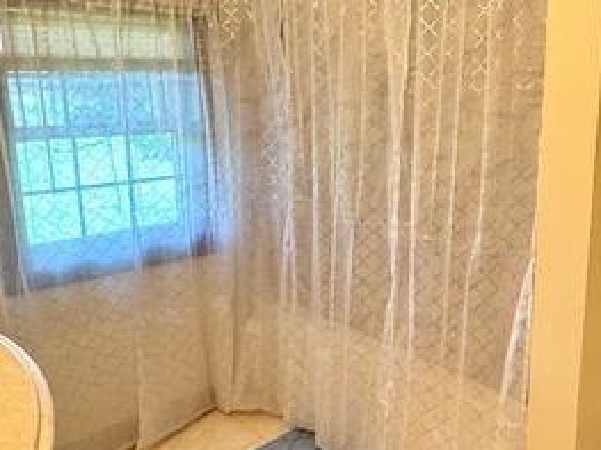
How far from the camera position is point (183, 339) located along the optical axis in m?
2.34

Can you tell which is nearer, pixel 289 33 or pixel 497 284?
pixel 497 284

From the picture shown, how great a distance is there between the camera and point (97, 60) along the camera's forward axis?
78.6 inches

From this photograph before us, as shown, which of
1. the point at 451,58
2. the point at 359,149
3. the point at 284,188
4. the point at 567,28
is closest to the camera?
the point at 567,28

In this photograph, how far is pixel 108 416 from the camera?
88.3 inches

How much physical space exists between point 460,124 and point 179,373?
1540 mm

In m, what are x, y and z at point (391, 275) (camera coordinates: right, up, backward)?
(0.30, -0.15, -1.68)

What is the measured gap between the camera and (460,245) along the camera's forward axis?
145 cm

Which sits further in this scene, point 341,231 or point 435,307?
point 341,231

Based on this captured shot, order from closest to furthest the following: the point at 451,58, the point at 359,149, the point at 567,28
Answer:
the point at 567,28
the point at 451,58
the point at 359,149

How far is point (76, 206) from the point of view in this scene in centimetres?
205

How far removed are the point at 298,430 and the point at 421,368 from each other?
84 cm

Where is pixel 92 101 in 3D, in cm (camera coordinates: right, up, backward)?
(-64, 41, -201)

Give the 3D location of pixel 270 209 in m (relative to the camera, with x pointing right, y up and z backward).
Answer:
(-0.08, 0.07, -2.18)

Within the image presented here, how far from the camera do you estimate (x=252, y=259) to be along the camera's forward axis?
2308 mm

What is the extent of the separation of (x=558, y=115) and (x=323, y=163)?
37.1 inches

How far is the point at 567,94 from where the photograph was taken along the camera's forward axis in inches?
39.5

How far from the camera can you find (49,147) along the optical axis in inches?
77.7

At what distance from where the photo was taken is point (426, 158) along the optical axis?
1.49m

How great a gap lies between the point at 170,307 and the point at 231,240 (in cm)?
33

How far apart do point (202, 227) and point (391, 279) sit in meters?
0.90

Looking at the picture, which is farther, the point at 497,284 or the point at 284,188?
the point at 284,188

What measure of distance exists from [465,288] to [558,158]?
1.71 feet
